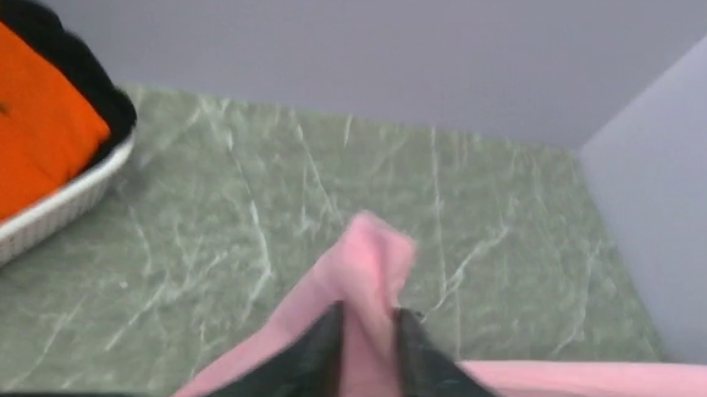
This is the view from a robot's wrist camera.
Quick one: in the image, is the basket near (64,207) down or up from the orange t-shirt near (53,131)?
down
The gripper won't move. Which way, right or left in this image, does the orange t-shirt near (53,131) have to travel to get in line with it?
right
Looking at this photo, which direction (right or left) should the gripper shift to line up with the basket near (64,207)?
left
